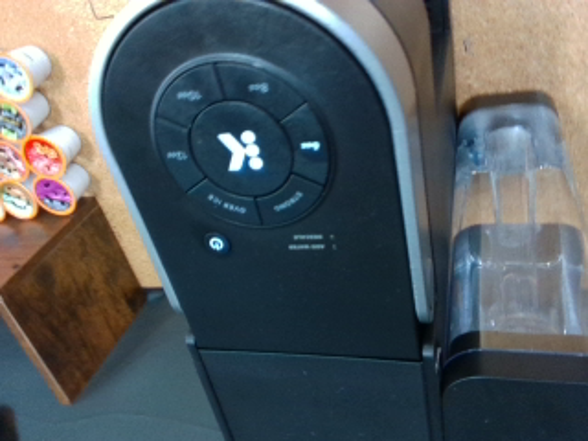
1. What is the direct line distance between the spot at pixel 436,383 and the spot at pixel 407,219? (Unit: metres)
0.088 metres or so.
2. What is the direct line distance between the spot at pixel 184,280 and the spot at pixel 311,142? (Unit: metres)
0.097 metres or so.
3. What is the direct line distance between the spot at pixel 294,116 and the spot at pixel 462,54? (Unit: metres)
0.324 metres or so.
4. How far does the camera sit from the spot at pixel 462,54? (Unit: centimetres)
It's roughly 46.7 centimetres from the lens.
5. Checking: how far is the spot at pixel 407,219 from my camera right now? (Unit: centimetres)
Estimated at 20.5 centimetres.
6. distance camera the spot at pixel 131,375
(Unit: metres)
I'd estimate 0.607 metres.
